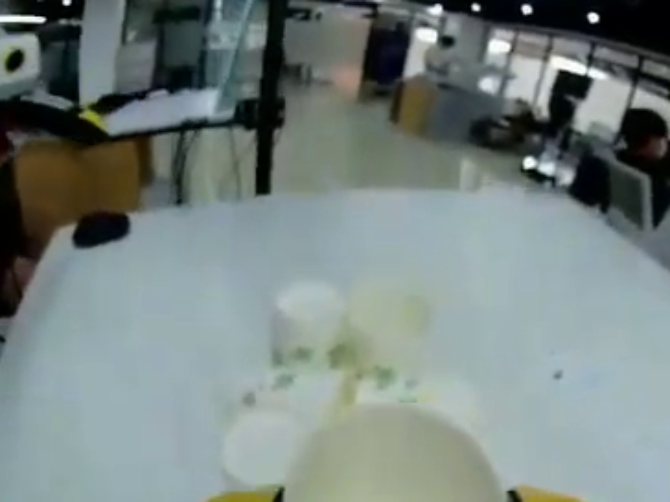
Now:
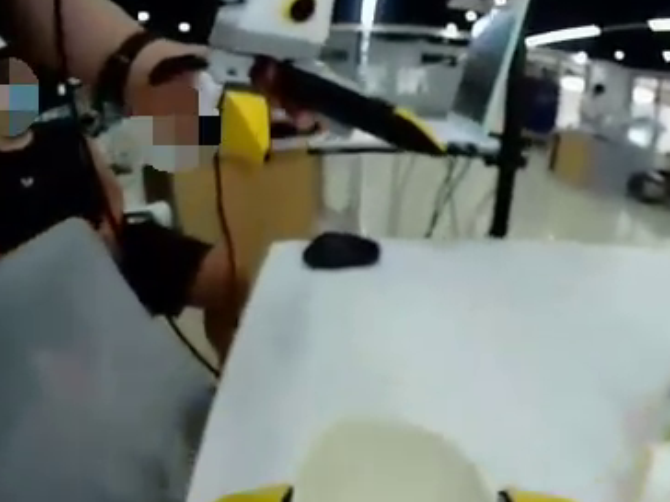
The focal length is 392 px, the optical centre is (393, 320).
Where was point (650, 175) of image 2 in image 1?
[496, 121]
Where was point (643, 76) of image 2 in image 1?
[499, 28]
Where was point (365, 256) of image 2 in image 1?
[117, 231]
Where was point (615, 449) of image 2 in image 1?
[257, 374]
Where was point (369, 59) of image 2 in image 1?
[222, 16]
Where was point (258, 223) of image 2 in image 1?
[82, 199]
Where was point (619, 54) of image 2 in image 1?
[475, 7]
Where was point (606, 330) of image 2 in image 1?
[302, 271]
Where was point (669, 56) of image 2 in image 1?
[527, 9]
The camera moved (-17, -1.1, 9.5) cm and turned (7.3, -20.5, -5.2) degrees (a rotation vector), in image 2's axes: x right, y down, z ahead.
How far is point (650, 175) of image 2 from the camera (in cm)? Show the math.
Same point in image 1: (496, 121)
Lens distortion: too large to triangulate
Estimated depth ≈ 413.8 cm
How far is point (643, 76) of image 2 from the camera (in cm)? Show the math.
Same point in image 1: (499, 28)
Lens distortion: too large to triangulate
Estimated depth ≈ 398.2 cm
